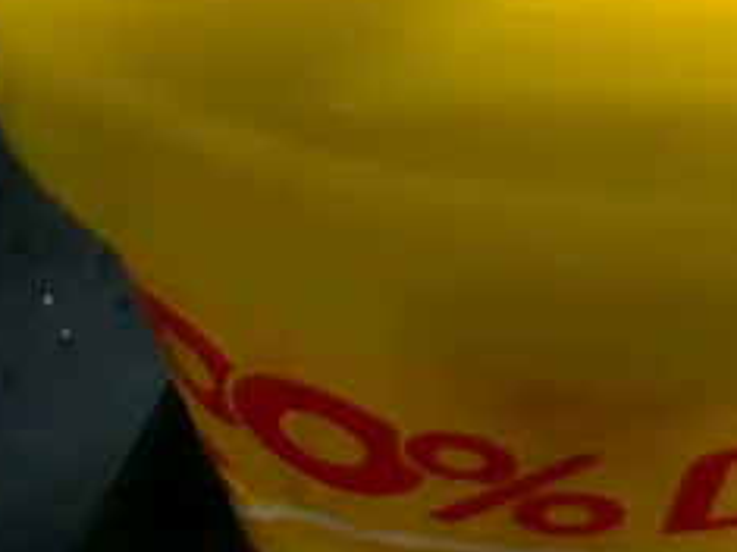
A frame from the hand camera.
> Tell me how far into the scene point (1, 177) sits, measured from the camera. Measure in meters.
0.351 meters.
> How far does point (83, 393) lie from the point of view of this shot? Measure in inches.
15.3 inches.
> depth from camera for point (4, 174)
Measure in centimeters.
35.1 centimeters.
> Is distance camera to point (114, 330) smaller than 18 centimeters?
No.
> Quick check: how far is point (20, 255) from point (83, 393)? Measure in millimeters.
57 millimeters.
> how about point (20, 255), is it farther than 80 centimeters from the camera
No.
